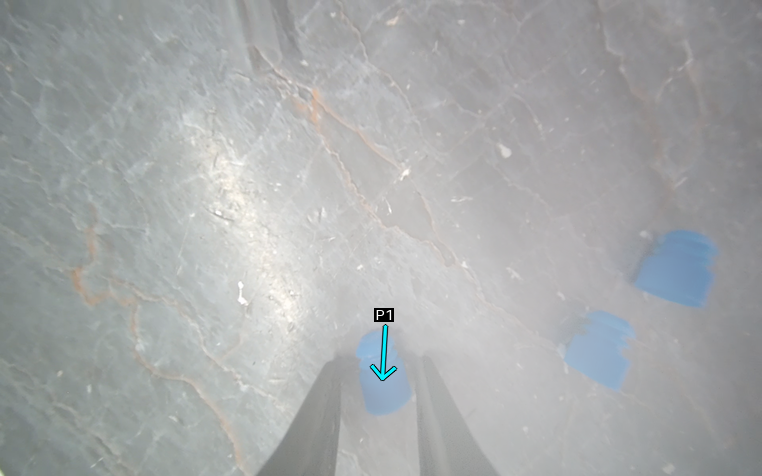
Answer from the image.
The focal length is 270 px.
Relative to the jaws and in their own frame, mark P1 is 0.1 in right, 0.2 in up and 0.1 in back.
